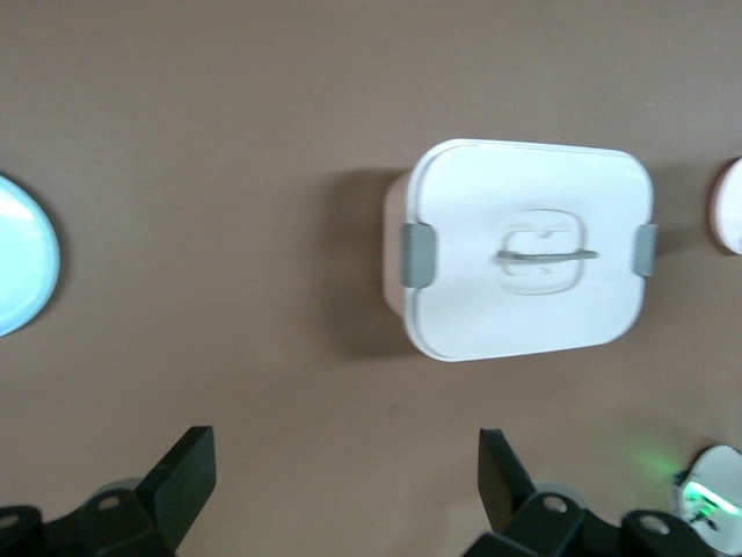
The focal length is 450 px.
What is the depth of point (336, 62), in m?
0.550
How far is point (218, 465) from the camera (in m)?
0.580
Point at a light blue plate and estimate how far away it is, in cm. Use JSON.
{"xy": [29, 248], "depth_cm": 46.9}
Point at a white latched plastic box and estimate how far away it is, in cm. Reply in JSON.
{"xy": [518, 244], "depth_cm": 49.7}
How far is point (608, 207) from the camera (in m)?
0.530
